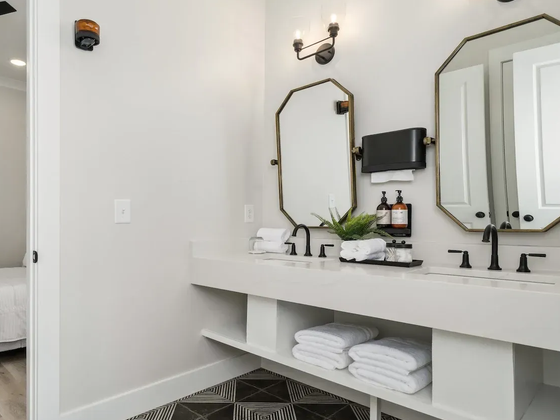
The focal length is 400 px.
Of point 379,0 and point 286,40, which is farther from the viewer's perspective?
point 286,40

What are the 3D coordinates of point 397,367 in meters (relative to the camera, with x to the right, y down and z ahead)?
(0.45, 0.61, 1.57)

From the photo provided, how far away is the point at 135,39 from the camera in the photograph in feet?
6.57

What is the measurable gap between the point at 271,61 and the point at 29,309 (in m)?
2.04

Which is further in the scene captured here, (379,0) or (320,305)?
(379,0)

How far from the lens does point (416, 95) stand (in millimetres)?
2049

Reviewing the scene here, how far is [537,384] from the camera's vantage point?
160 centimetres

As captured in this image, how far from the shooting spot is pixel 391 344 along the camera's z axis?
172 centimetres

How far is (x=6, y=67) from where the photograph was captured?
162 inches

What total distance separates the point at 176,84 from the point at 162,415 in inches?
69.1

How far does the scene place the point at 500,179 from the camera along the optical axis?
178 centimetres

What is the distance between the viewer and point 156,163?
209cm

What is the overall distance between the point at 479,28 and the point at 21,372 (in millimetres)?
3317

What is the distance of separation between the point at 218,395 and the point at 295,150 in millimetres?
1513

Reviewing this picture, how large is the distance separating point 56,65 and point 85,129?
0.29m

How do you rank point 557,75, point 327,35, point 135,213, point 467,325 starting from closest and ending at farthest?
point 467,325, point 557,75, point 135,213, point 327,35

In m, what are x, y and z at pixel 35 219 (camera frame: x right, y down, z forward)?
(-1.04, 0.04, 1.61)

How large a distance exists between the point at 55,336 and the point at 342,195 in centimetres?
160

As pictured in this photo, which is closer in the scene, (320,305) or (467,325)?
(467,325)

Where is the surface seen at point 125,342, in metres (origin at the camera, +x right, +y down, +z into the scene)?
(-0.78, 0.67, 1.92)

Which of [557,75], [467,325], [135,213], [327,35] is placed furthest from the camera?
[327,35]

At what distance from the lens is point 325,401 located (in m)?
2.20

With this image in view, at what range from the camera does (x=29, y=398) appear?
160cm
